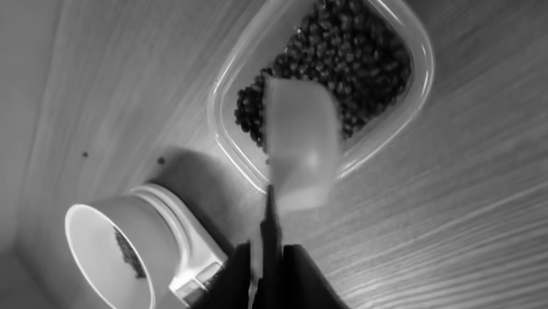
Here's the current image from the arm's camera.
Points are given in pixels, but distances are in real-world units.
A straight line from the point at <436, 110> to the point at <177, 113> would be 28.3 cm long.
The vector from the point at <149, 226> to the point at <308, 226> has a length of 19.2 cm.
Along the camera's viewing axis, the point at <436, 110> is 22.1 cm out.
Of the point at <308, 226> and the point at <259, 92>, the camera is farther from the point at <308, 226>.
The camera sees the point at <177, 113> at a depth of 35.3 cm.
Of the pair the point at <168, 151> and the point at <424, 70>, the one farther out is the point at <168, 151>.
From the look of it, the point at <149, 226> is 33.8 cm from the camera.
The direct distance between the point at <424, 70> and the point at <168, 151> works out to 32.6 cm.
